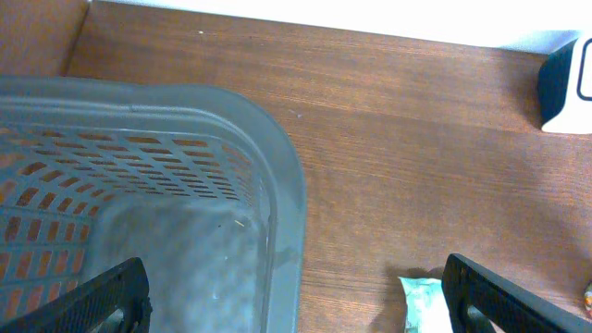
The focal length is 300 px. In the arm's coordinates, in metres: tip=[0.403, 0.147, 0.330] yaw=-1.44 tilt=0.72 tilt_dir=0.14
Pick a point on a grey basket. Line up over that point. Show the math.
Grey basket: at (151, 171)
Where the gripper would land: (295, 264)
Gap right in the picture ≈ -0.150 m
Gap up in the picture ≈ 0.082 m
Picture right, in the arm's axes = (cos(yaw), sin(yaw)) = (cos(-1.44), sin(-1.44)) = (0.130, -0.991)
Picture up, in the arm's axes = (-sin(yaw), cos(yaw)) = (0.991, 0.130)
Move = gap right · picture right + gap up · picture up = -0.150 · (0.130, -0.991) + 0.082 · (0.991, 0.130) = (0.062, 0.159) m
Goal = tip + move = (0.403, 0.147) + (0.062, 0.159) = (0.465, 0.306) m
Length of the move = √(0.062² + 0.159²) = 0.171 m
Lined up before the move (within 0.02 m)? 0.171 ≥ 0.02, so no
